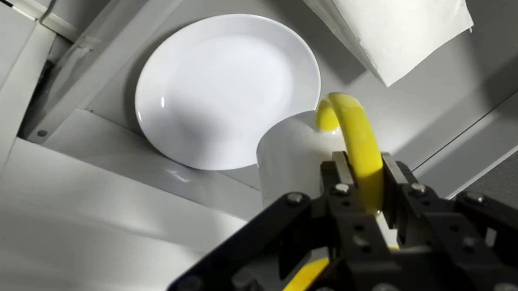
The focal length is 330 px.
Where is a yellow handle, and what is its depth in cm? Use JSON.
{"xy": [341, 112], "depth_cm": 16.5}
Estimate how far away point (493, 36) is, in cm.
44.0
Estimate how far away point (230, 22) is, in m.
0.286
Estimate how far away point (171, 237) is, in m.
0.220
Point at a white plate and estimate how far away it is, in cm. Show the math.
Pixel: (231, 79)
Endpoints: (158, 149), (289, 28)
Span in the image = √((289 - 158)² + (149 - 28)²) = 178 px
Actual span ≈ 18.0 cm
Distance from the camera = focal length × actual span / span in the image = 330 × 18.0 / 178 = 33.4 cm
